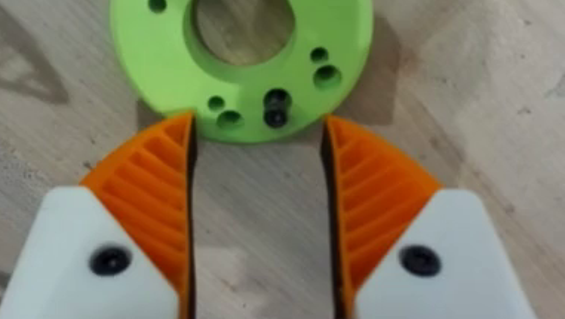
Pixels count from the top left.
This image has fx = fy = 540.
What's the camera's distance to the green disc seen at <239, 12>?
approx. 7.6 inches
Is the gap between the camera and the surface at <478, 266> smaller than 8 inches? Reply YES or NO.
YES
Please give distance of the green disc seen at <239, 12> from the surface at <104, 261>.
approx. 4.2 inches
